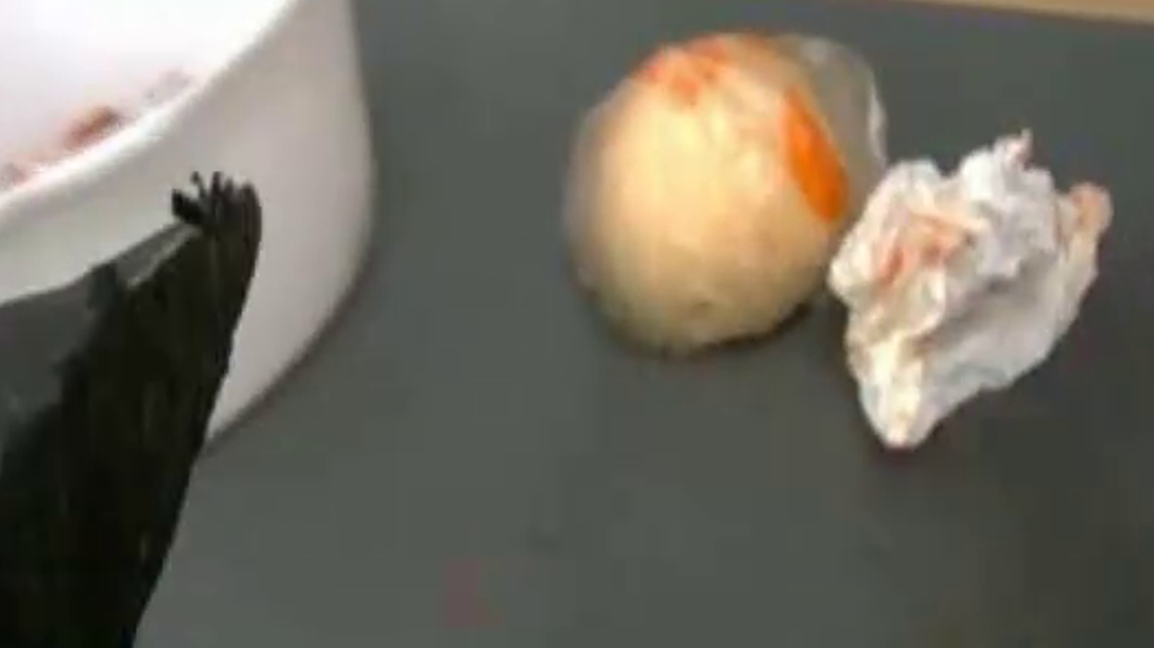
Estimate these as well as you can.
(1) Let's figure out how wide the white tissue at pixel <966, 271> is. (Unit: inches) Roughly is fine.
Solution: 2 in
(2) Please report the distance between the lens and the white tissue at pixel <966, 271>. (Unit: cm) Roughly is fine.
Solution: 27 cm
